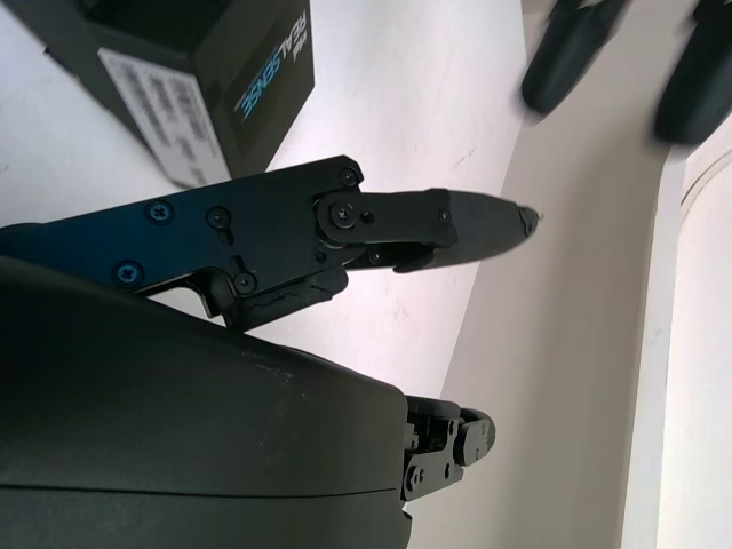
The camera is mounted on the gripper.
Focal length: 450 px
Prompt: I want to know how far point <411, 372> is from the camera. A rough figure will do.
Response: about 0.61 m

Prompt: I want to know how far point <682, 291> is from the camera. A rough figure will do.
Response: about 0.79 m

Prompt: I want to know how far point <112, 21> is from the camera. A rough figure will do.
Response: about 0.15 m

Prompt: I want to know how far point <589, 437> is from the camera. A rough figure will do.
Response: about 0.72 m

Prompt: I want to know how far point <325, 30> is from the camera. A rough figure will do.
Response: about 0.31 m

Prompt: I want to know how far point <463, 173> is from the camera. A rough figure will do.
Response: about 0.65 m

